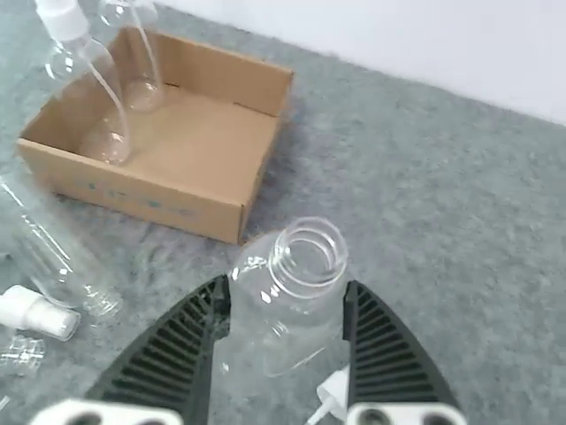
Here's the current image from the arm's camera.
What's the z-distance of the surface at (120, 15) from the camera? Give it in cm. 30.5 centimeters
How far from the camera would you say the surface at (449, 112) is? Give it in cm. 45.2 centimeters
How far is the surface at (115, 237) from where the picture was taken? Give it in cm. 29.2 centimeters
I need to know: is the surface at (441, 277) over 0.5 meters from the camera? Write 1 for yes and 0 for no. 0
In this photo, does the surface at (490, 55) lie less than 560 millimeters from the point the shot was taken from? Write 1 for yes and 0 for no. 1
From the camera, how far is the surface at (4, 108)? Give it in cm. 34.5 centimeters
